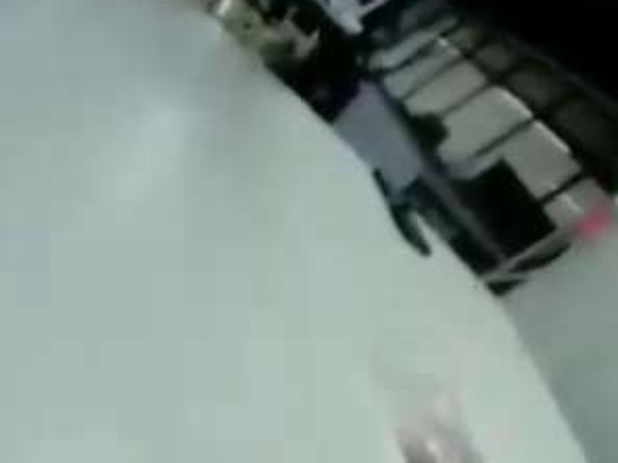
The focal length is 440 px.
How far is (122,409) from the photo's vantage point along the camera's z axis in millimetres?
142

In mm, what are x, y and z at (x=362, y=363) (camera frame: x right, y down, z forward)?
(36, 92, 297)

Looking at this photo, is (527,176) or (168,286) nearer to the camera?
(168,286)

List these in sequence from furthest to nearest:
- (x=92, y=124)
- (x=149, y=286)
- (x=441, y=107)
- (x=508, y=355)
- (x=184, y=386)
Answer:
1. (x=441, y=107)
2. (x=508, y=355)
3. (x=92, y=124)
4. (x=149, y=286)
5. (x=184, y=386)

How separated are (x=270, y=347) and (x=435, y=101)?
526.4 cm

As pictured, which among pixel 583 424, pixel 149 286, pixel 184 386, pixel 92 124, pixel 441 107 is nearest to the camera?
pixel 184 386

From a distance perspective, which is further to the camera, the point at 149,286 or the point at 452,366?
the point at 452,366

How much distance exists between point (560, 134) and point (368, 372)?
431.0 centimetres

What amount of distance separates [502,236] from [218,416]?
9.633 feet

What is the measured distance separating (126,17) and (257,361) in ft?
1.129

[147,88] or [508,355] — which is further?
[508,355]

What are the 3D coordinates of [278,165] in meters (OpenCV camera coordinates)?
(-0.031, -0.064, 0.429)

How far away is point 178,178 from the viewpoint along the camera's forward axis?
275mm

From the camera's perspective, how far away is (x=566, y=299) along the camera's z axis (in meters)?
2.433

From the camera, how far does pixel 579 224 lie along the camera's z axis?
2408mm

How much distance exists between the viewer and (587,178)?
11.112 feet

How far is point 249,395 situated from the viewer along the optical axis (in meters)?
0.197

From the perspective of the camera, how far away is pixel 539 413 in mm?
609

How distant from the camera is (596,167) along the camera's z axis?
132.53 inches

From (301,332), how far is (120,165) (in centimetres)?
15.0

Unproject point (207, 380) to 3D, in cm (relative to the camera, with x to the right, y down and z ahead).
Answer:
(-4.7, 6.2, 18.4)

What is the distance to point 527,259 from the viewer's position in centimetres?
262.2

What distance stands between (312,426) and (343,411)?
0.112ft
